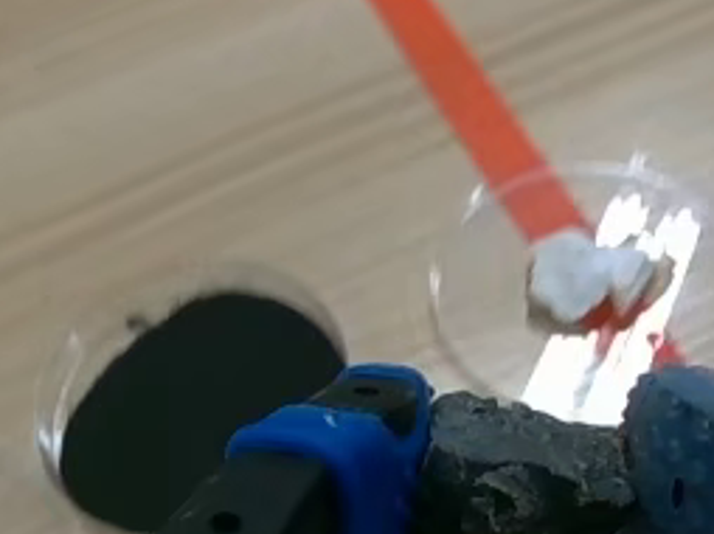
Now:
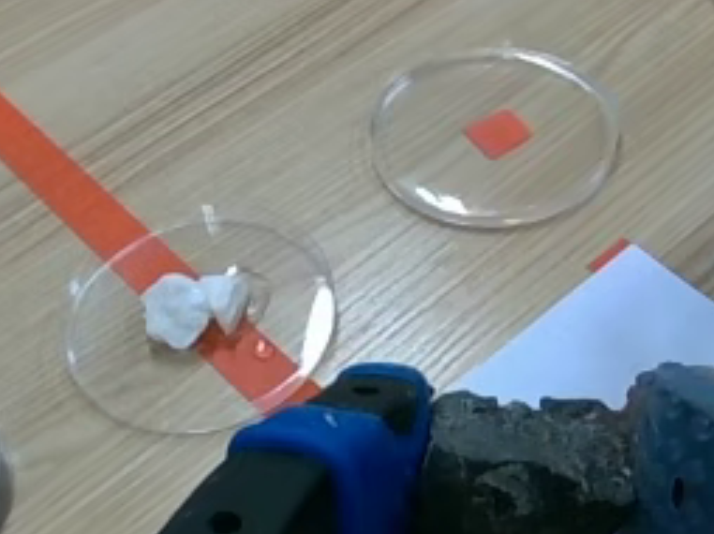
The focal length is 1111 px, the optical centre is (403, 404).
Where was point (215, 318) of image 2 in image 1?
[611, 296]
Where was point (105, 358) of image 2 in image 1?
[474, 306]
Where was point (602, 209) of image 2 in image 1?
out of view
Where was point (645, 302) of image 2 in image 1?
out of view
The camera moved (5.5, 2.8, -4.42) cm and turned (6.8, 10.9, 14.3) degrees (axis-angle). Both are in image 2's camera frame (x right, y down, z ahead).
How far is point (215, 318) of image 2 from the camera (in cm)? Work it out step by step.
In image 1: (611, 296)
Lens distortion: small
Corrected for the turn = (611, 296) rotated by (-6.8, -10.9, -14.3) degrees = (383, 407)
Disparity in x = 383 - 215 = 168 px
Pixels from centre = 383 - 403 = -20 px
Depth = (focal length · move right - pixels from centre · move ahead) / disparity = (1111 · 5.5 - (-20) · (-4.42)) / 168 = (6110.5 - 88.4) / 168 = 6022.1 / 168 = 35.8 cm
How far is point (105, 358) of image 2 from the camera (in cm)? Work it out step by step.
In image 1: (474, 306)
Lens distortion: small
Corrected for the turn = (474, 306) rotated by (-6.8, -10.9, -14.3) degrees = (254, 449)
Disparity in x = 254 - 105 = 149 px
Pixels from centre = 254 - 403 = -149 px
Depth = (focal length · move right - pixels from centre · move ahead) / disparity = (1111 · 5.5 - (-149) · (-4.42)) / 149 = (6110.5 - 658.58) / 149 = 5451.92 / 149 = 36.6 cm
